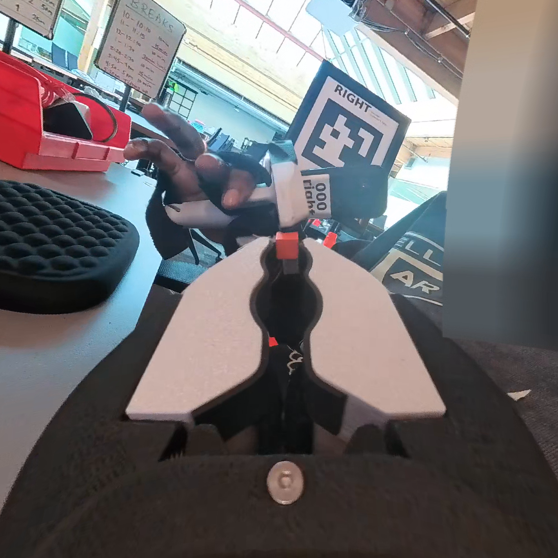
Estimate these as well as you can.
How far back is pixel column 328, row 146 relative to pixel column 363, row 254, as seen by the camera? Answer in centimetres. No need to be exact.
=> Approximately 32 centimeters.
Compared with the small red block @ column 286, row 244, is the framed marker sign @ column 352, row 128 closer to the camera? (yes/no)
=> No.
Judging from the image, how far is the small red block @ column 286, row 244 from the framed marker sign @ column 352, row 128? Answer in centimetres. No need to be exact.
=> Approximately 66 centimeters.
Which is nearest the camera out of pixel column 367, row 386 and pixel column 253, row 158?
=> Pixel column 367, row 386.
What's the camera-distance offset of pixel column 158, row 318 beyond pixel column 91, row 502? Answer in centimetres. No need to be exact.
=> Approximately 4 centimeters.
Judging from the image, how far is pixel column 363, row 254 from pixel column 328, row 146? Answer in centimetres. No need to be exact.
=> Approximately 41 centimeters.
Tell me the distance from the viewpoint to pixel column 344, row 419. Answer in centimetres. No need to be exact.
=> Approximately 7 centimeters.
